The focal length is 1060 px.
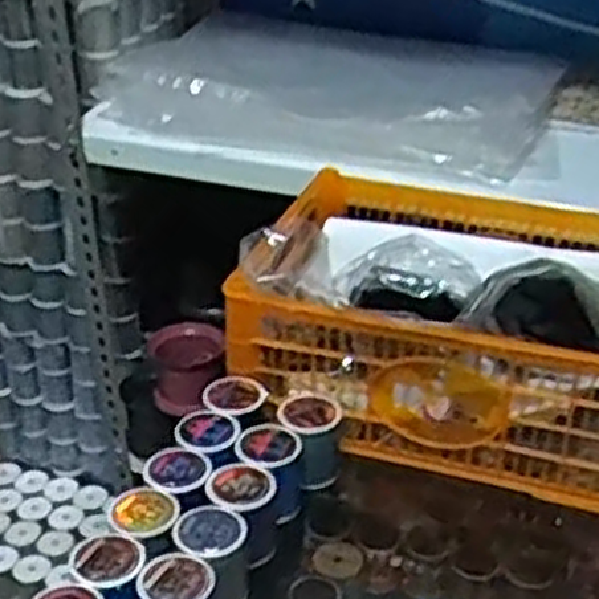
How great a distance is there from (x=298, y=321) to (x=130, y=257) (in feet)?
1.883

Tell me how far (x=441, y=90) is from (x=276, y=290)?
15.14 inches

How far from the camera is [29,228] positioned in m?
1.494

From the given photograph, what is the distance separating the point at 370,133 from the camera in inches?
46.44

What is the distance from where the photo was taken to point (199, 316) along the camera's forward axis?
1452 millimetres

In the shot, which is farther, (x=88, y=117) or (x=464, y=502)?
(x=88, y=117)

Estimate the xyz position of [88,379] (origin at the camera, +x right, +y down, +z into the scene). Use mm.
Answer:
(-322, 122, 1599)

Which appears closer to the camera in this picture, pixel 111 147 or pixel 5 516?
pixel 111 147

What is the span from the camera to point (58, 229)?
4.837 feet

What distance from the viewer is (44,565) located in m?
1.533

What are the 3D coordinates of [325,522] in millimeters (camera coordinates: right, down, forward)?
(29, 247, 1158)

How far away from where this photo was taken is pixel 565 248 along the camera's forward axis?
1065 mm

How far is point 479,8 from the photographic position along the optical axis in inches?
55.10

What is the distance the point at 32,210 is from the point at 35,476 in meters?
0.487

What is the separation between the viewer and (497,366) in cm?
91.3

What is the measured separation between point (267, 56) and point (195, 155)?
7.20 inches

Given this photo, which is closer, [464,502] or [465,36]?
[464,502]

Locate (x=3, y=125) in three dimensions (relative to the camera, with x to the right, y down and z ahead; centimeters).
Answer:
(-39.9, -23.4, 143.2)

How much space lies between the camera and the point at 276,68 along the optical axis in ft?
4.239

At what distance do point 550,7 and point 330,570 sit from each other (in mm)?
723

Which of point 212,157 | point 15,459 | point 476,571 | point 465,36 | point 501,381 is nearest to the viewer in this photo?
point 501,381

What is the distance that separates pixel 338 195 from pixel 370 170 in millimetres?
44

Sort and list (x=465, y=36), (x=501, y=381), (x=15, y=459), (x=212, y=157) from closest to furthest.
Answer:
(x=501, y=381)
(x=212, y=157)
(x=465, y=36)
(x=15, y=459)
